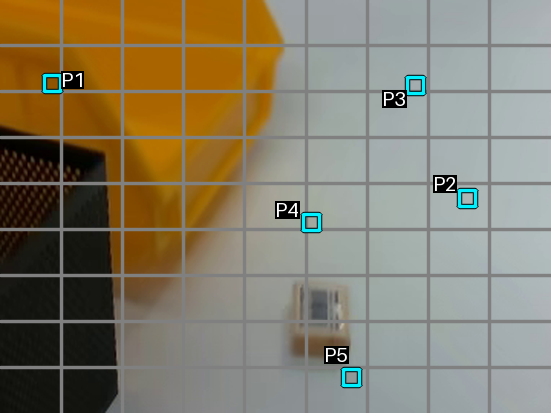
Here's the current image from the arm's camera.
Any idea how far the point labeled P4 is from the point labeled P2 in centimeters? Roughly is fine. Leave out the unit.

8

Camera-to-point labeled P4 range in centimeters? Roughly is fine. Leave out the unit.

44

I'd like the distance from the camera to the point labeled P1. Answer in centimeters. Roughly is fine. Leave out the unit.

34

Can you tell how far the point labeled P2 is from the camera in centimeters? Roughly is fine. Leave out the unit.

46

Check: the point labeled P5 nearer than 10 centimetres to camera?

No.

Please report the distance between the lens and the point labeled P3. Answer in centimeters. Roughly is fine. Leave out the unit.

56

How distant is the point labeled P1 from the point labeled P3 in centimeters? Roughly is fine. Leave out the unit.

27

